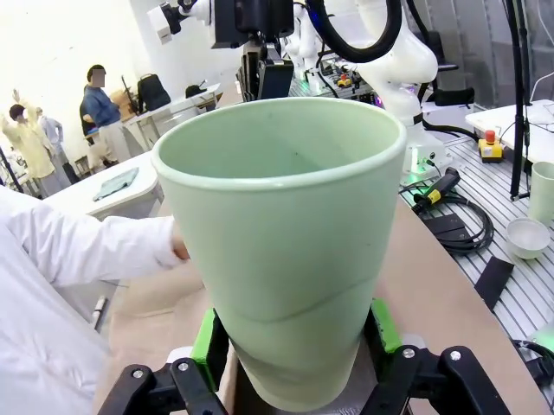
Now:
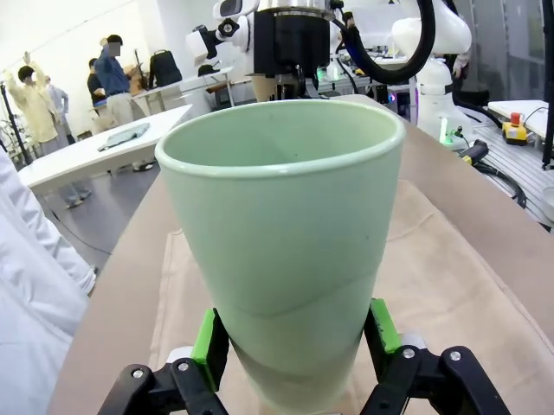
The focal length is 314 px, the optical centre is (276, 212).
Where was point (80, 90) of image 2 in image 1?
[74, 116]
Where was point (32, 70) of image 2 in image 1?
[23, 108]
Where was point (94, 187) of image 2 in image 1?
hidden
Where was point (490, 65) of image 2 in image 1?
[476, 53]
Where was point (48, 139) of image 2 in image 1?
[46, 174]
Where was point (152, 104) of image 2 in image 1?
[144, 128]
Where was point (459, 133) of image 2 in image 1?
[431, 161]
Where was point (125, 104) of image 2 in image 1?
[116, 132]
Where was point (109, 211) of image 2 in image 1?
hidden
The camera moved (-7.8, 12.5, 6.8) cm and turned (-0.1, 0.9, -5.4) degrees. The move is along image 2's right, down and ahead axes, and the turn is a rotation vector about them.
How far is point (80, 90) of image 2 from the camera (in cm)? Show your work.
Same point in image 1: (74, 116)
Lens distortion: too large to triangulate
Estimated depth ≈ 457.9 cm
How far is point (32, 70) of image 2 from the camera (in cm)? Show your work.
Same point in image 1: (23, 108)
Lens distortion: too large to triangulate
Estimated depth ≈ 236.2 cm
